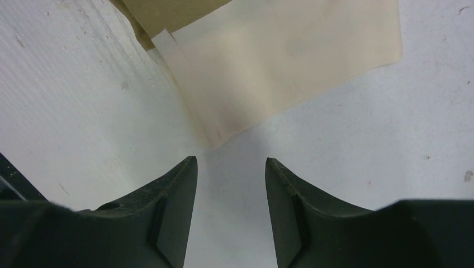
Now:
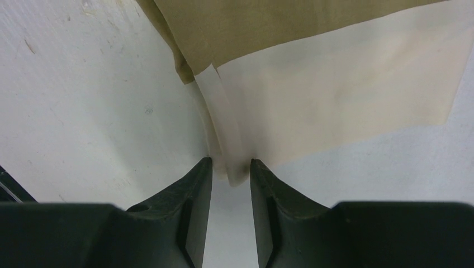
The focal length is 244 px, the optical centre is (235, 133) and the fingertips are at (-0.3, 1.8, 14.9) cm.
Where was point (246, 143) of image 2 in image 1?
[215, 106]
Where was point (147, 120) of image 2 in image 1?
[125, 96]
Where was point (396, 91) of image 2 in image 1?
[344, 35]
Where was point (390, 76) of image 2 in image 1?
[333, 20]
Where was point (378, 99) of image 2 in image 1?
[329, 45]
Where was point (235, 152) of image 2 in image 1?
[208, 117]
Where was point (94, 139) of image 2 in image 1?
[83, 122]
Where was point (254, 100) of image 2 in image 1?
[214, 62]
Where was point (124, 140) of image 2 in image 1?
[108, 119]
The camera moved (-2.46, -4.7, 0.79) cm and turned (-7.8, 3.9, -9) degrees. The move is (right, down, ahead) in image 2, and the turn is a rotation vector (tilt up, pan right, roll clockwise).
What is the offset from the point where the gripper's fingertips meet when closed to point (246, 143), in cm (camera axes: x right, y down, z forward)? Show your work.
Same point in image 1: (215, 106)
Lens distortion: small
Without the rotation = (215, 106) rotated by (7.8, -3.9, 9) degrees = (205, 67)
Parallax in y = 67 − 143 = -76 px
Pixels from centre = 67 − 133 = -66 px
Depth = (focal length × move down − pixels from centre × move ahead) / parallax = (244 × (-4.7) − (-66) × 0.79) / (-76) = (-1146.8 − (-52.14)) / (-76) = -1094.66 / (-76) = 14.4 cm
Right of the camera = (x − centre x) × depth / focal length = (246 − 235) × 14.4 / 244 = 0.6 cm
Down from the camera = (y − centre y) × depth / focal length = (143 − 133) × 14.4 / 244 = 0.6 cm
Offset = (right, down, depth) − fingertips = (0.6, 0.6, 14.4) − (-0.3, 1.8, 14.9) = (0.9, -1.2, -0.5) cm
Would the fingertips close on that exact spot? maybe
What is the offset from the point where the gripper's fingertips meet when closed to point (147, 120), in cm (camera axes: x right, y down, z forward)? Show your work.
Same point in image 1: (125, 96)
Lens distortion: small
Without the rotation = (125, 96) rotated by (7.8, -3.9, 9) degrees = (110, 40)
Parallax in y = 40 − 120 = -80 px
Pixels from centre = 40 − 133 = -93 px
Depth = (focal length × move down − pixels from centre × move ahead) / parallax = (244 × (-4.7) − (-93) × 0.79) / (-80) = (-1146.8 − (-73.47)) / (-80) = -1073.33 / (-80) = 13.4 cm
Right of the camera = (x − centre x) × depth / focal length = (147 − 235) × 13.4 / 244 = -4.8 cm
Down from the camera = (y − centre y) × depth / focal length = (120 − 133) × 13.4 / 244 = -0.7 cm
Offset = (right, down, depth) − fingertips = (-4.8, -0.7, 13.4) − (-0.3, 1.8, 14.9) = (-4.5, -2.5, -1.5) cm
Would the fingertips close on that exact spot? no
